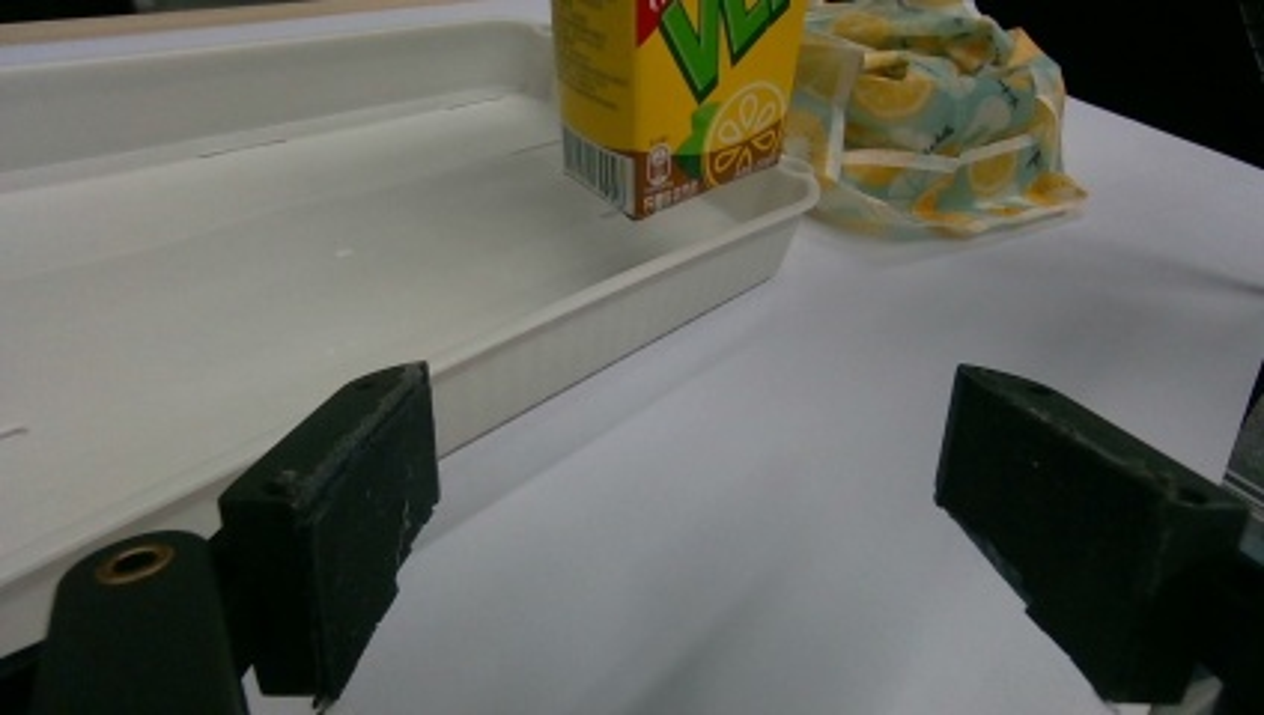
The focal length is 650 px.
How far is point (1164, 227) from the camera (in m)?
0.376
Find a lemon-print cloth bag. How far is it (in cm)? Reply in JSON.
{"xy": [922, 120], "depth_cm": 31.0}
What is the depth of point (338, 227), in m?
0.253
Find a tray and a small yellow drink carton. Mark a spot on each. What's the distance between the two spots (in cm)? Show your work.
Tray: pixel (296, 215), depth ≈ 25.6 cm
Small yellow drink carton: pixel (672, 67), depth ≈ 18.5 cm
Difference in the image plane ≈ 14.7 cm
Depth difference = 25.6 − 18.5 = 7.1 cm
Straight-line distance = √(difference in the image plane² + depth difference²) = √(14.7² + 7.1²) = 16.3 cm
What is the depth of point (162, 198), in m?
0.250
